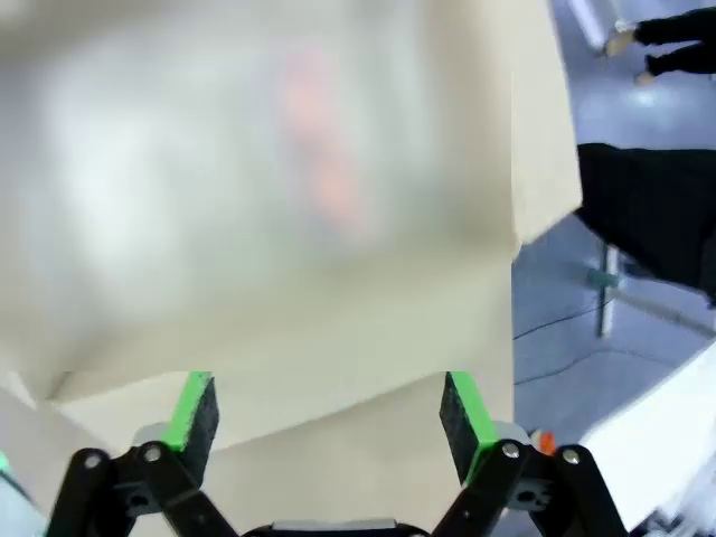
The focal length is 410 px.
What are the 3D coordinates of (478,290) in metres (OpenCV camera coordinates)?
(0.088, 0.010, 0.290)

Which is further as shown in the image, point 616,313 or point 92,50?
point 616,313

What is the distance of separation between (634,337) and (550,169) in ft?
6.808

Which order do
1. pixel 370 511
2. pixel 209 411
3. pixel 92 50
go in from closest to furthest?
pixel 209 411
pixel 92 50
pixel 370 511

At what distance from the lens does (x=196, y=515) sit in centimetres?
7.0

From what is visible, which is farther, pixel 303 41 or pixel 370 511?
pixel 370 511

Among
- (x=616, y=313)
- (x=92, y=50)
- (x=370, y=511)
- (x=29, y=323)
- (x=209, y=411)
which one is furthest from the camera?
(x=616, y=313)

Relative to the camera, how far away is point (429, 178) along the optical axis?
327mm

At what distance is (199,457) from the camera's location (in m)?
0.107

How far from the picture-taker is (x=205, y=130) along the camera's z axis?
10.88 inches

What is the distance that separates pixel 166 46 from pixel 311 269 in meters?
0.213

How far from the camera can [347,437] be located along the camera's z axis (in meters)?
0.394

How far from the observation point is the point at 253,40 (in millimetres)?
265

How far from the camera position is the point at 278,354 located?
253 millimetres

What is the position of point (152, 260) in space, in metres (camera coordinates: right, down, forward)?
(-0.162, -0.013, 0.291)

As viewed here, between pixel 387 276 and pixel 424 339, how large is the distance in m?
0.062

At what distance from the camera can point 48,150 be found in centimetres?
24.1

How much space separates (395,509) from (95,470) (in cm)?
45.5

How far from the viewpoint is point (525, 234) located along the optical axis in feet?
0.908

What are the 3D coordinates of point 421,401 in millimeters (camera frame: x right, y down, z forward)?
(65, 130, 407)

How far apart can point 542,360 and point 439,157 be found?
1581 millimetres

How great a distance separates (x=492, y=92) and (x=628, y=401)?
2.461 metres
